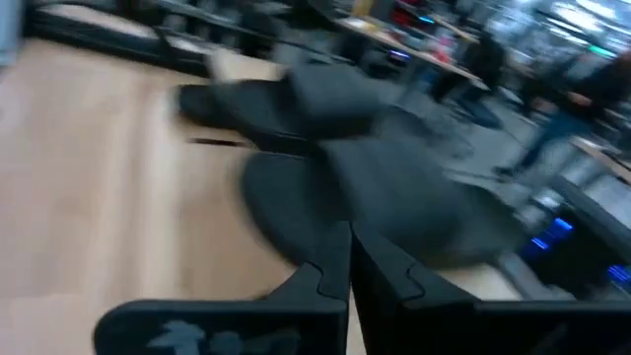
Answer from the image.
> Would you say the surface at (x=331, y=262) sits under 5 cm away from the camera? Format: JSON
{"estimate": false}
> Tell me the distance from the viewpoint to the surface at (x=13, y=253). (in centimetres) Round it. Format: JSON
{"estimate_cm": 27}
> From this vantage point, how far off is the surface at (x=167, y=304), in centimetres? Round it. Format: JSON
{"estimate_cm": 3}
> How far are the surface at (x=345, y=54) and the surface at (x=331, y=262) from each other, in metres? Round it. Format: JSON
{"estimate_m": 2.89}
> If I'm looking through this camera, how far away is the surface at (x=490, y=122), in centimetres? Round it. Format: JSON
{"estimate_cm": 292}
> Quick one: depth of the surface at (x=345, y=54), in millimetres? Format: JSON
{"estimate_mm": 2737}
